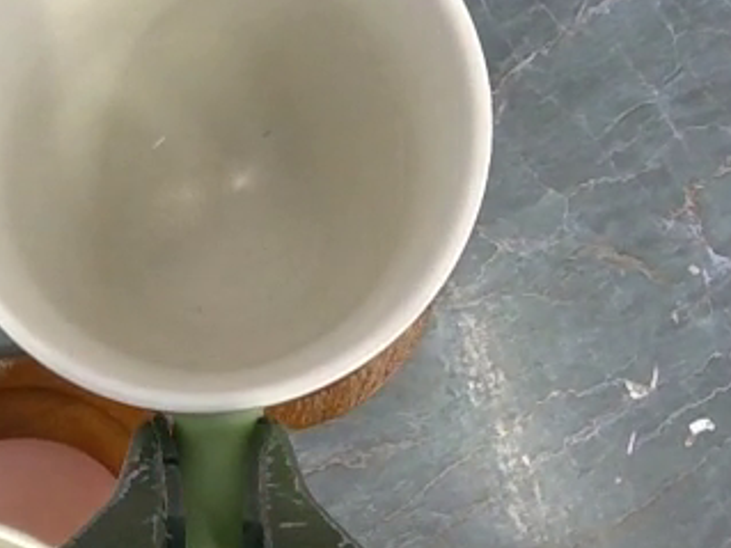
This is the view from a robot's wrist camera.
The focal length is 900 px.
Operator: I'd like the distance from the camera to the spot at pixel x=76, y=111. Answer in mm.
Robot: approx. 148 millimeters
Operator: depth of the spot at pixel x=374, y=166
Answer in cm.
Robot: approx. 15.6 centimeters
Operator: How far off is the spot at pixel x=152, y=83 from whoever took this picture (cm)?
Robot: approx. 15.8 centimeters
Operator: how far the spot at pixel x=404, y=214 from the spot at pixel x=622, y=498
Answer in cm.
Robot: approx. 19.7 centimeters
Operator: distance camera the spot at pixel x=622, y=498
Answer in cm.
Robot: approx. 30.6 centimeters
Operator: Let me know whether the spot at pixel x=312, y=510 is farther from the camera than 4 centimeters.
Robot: yes
